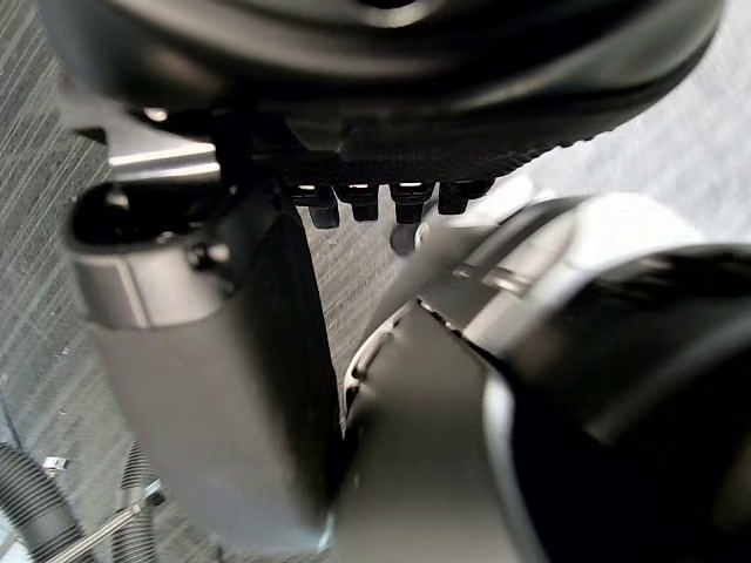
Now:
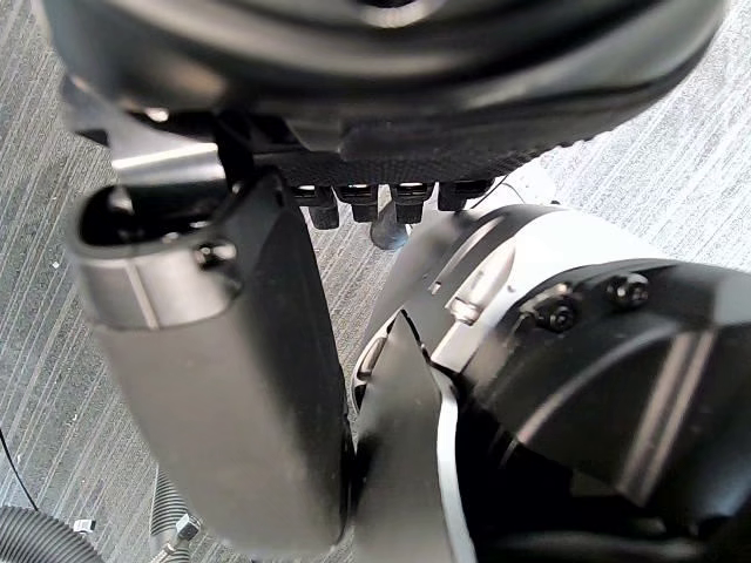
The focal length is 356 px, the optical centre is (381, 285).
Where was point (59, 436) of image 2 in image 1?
[46, 366]
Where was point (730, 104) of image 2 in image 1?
out of view
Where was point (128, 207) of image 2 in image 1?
on the gripper
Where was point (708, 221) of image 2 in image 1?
hidden
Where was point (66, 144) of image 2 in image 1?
hidden
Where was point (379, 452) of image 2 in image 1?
on the gripper
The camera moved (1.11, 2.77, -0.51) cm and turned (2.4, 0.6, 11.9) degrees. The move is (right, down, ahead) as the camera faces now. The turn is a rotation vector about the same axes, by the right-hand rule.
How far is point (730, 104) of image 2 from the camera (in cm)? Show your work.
Match in image 1: out of view, so can't triangulate
Depth: about 56.5 cm
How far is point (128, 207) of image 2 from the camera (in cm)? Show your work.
Match in image 1: it moves with the camera, so can't triangulate
Depth: about 4.9 cm
